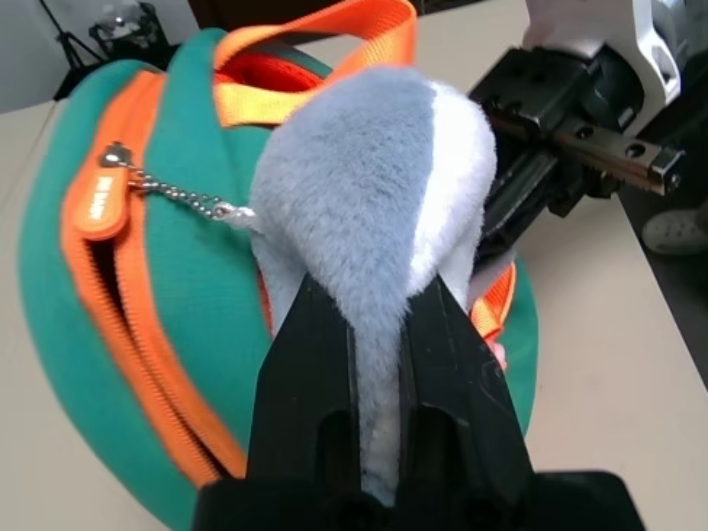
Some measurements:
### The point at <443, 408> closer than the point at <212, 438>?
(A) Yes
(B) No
A

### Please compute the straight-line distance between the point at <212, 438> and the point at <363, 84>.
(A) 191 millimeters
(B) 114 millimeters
B

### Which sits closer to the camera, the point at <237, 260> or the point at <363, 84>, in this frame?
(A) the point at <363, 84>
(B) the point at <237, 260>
A

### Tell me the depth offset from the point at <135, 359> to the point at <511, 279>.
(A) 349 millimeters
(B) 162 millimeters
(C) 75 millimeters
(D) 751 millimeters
C

